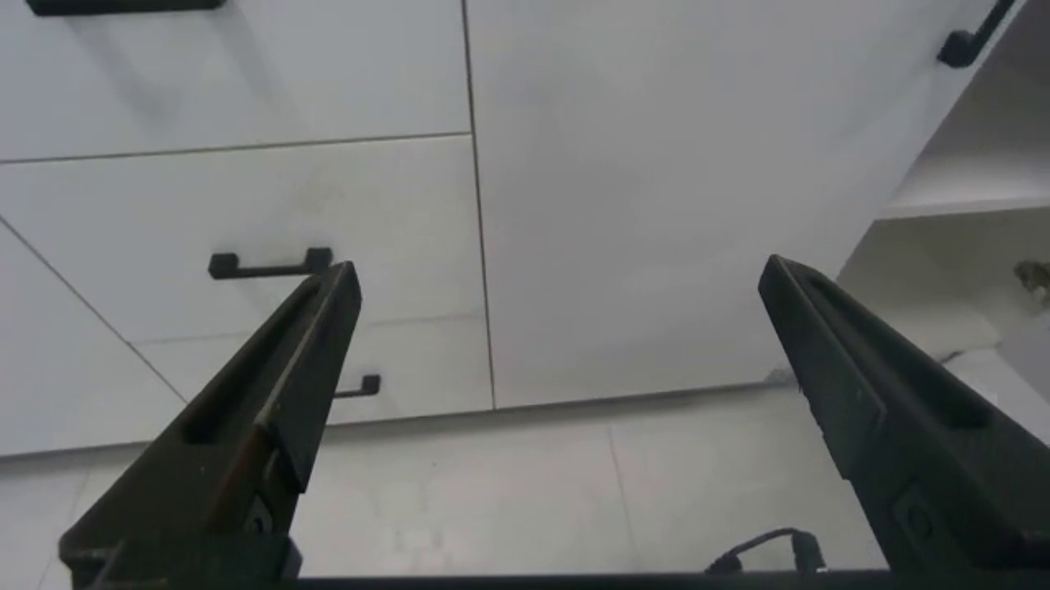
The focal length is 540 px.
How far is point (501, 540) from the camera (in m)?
0.75
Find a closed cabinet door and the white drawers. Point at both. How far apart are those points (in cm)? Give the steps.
Closed cabinet door: at (658, 181), depth ~ 47.4 cm
White drawers: at (246, 195), depth ~ 43.7 cm
Gap in the image plane ~ 34.6 cm
Depth gap = 47.4 - 43.7 = 3.7 cm
Distance = sqrt(gap in the image plane**2 + depth gap**2) = sqrt(34.6**2 + 3.7**2) = 34.8 cm
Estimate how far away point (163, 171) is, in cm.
41.1
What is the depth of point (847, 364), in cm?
9.4
